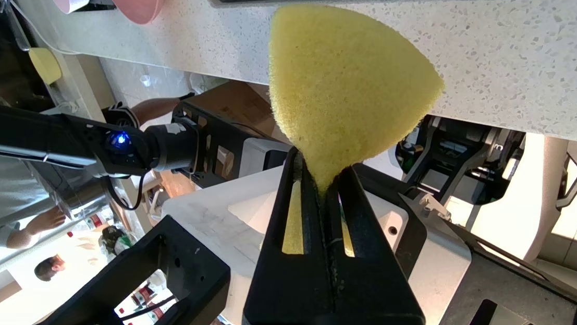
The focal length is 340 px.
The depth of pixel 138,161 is 54.3 cm.
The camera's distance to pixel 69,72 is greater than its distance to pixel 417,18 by 76.5 cm.
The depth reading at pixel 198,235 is 28.6 cm.
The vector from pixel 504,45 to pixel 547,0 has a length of 3.5 cm.
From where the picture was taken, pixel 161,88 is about 254.8 cm away.
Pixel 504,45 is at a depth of 24.9 cm.
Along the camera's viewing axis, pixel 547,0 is 22.2 cm out.
